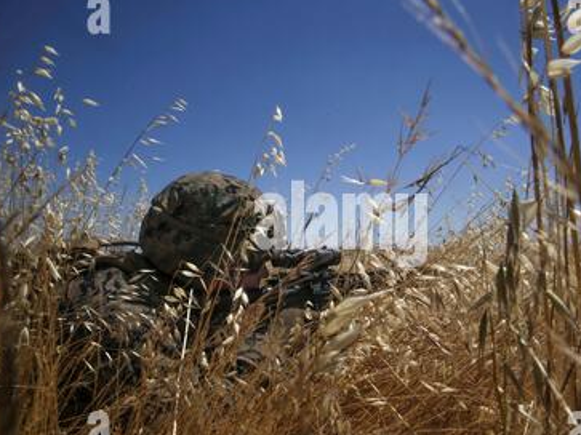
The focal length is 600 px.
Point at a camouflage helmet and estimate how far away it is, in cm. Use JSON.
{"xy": [199, 221], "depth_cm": 125.1}
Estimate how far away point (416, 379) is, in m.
0.822
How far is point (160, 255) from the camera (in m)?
1.264
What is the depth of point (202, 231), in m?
1.251
